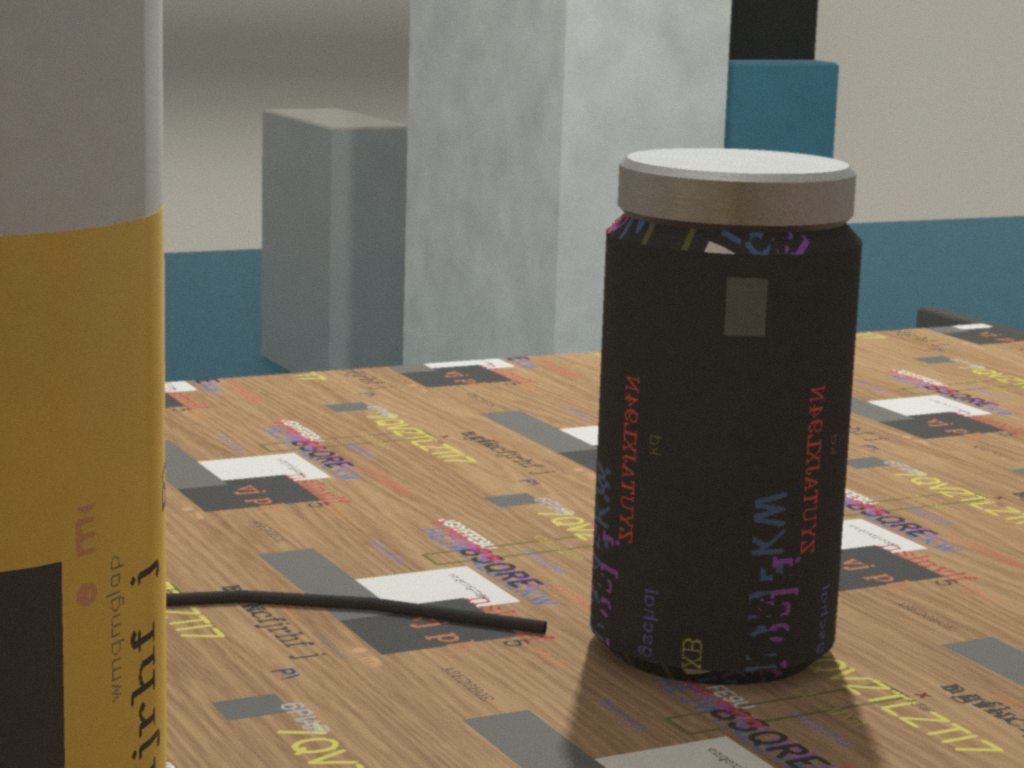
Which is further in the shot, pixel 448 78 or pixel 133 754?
pixel 448 78

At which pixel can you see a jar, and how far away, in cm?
(724, 412), 53.4 cm

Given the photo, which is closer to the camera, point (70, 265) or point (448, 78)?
point (70, 265)

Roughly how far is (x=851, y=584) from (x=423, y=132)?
197.9 cm

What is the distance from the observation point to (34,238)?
0.307 m

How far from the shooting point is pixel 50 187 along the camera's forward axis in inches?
12.12

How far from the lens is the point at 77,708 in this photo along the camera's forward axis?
1.076 ft

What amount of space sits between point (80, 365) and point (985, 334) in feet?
2.649

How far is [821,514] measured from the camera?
55.1 cm

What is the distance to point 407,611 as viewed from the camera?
1.977 feet

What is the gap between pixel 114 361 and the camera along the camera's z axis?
32.3 cm

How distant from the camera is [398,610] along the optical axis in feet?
1.980

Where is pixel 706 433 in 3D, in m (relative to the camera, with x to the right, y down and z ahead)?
(0.050, 0.013, 0.536)

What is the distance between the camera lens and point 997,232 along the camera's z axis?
6.220 metres

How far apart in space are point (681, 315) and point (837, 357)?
0.146 ft

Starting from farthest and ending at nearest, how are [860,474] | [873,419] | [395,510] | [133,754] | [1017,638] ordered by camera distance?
[873,419] > [860,474] > [395,510] > [1017,638] > [133,754]

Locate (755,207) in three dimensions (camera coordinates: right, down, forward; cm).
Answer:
(6.2, -4.5, 52.6)

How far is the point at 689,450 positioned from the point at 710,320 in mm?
35
